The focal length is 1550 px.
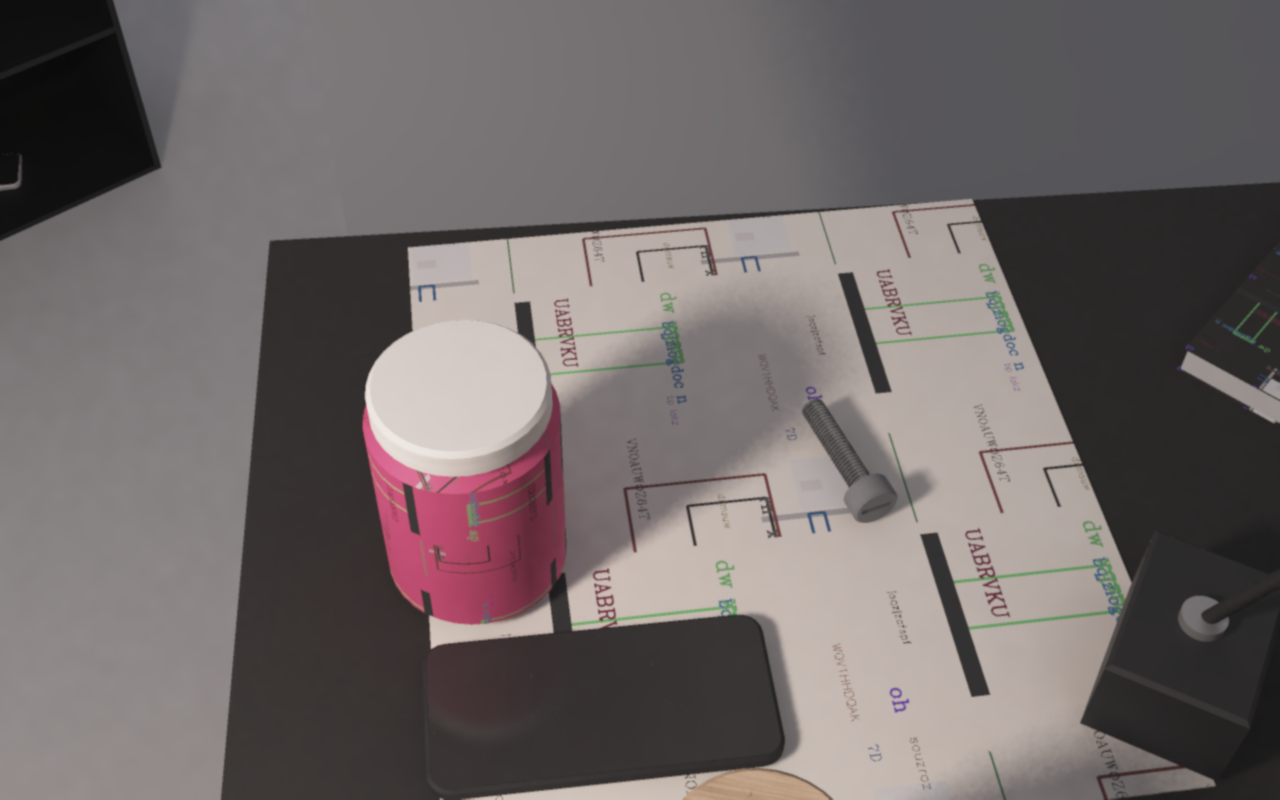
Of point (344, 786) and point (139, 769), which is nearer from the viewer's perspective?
point (344, 786)

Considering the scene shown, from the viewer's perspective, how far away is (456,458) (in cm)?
59.5

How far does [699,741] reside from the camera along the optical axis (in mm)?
639

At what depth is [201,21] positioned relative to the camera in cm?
242.3

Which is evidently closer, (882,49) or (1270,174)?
(882,49)

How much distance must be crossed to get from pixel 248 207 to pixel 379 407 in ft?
5.30

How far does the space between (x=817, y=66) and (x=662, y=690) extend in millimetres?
720

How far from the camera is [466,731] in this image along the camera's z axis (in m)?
0.64

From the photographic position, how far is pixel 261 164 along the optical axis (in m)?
2.20

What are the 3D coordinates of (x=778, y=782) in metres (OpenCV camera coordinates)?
(0.045, 0.125, 0.504)

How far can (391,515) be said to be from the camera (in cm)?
63.9

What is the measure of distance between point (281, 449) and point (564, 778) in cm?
22.9

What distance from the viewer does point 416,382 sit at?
24.34 inches

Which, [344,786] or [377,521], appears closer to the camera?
[344,786]

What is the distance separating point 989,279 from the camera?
83.1 centimetres

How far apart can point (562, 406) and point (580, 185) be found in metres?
0.58

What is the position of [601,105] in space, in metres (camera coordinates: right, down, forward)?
(-0.031, -0.239, 1.253)
